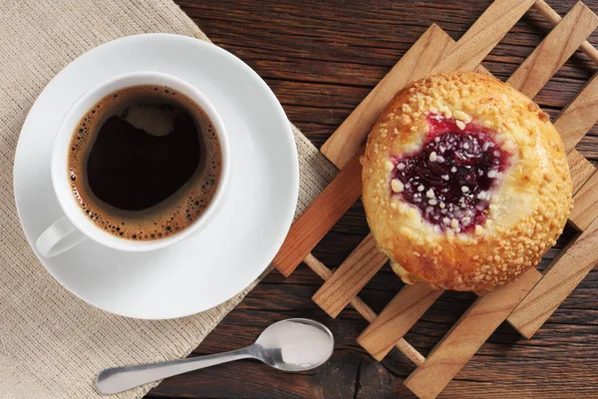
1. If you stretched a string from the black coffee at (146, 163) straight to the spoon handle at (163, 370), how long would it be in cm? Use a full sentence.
Measured point to point, the black coffee at (146, 163) and the spoon handle at (163, 370) are 12.4cm apart.
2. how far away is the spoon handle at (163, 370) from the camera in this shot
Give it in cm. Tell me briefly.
The depth of the spoon handle at (163, 370) is 55.3cm.
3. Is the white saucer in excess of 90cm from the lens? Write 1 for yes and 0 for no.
0
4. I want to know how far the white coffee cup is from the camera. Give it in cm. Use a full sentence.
The white coffee cup lies at roughly 48.2cm from the camera.
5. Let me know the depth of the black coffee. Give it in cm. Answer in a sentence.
The camera's distance to the black coffee comes out to 50.2cm.
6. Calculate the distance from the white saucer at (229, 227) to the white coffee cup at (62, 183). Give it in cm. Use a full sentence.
The estimated distance from the white coffee cup at (62, 183) to the white saucer at (229, 227) is 8.8cm.
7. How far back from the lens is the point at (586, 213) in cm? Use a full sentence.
The estimated depth of the point at (586, 213) from the camera is 55.3cm.
